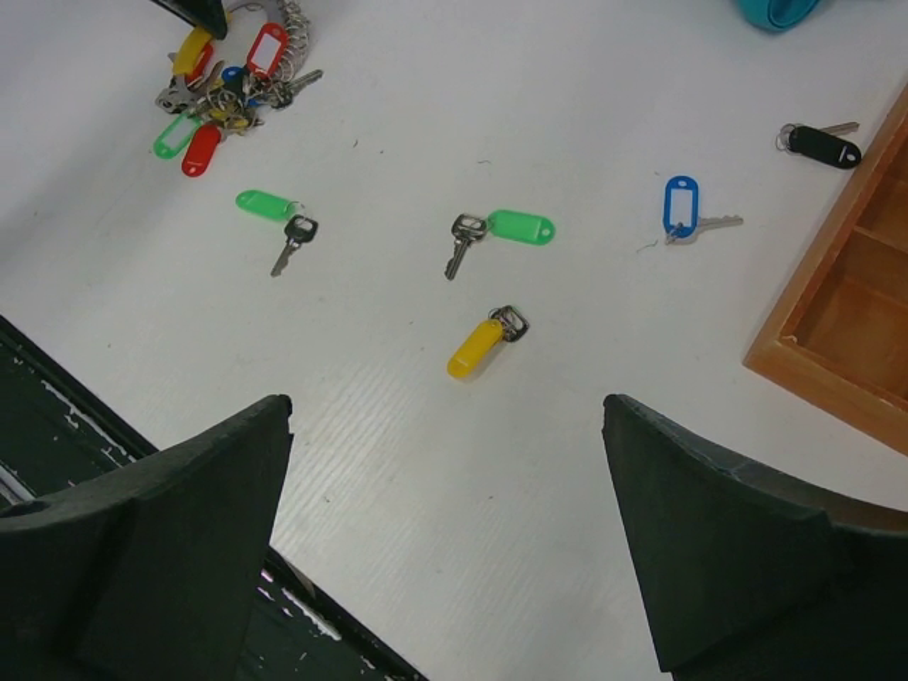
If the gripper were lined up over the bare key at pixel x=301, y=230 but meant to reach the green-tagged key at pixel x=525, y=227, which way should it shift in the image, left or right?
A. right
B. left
A. right

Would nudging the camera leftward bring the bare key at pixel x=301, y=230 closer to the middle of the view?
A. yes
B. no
A. yes

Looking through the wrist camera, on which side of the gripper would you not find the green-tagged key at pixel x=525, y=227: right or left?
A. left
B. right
A. left

